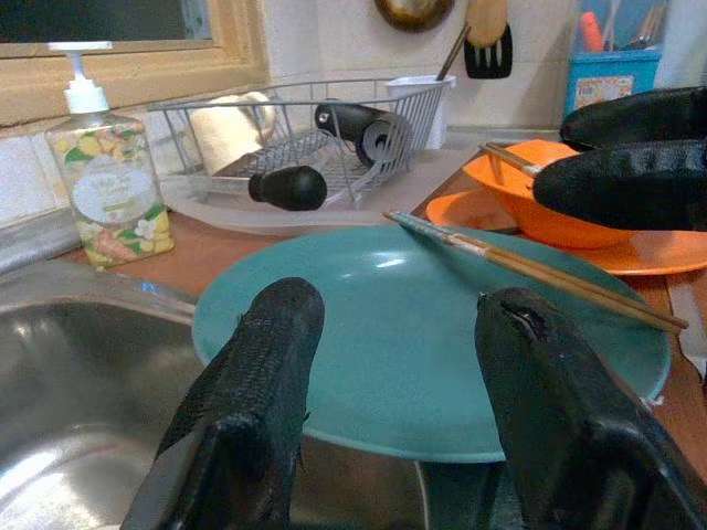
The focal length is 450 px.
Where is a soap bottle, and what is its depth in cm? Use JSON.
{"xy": [99, 148], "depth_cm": 36.8}
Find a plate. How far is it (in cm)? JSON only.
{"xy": [399, 391], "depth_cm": 21.0}
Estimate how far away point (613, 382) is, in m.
0.065
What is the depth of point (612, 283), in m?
0.254
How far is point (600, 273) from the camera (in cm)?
26.6
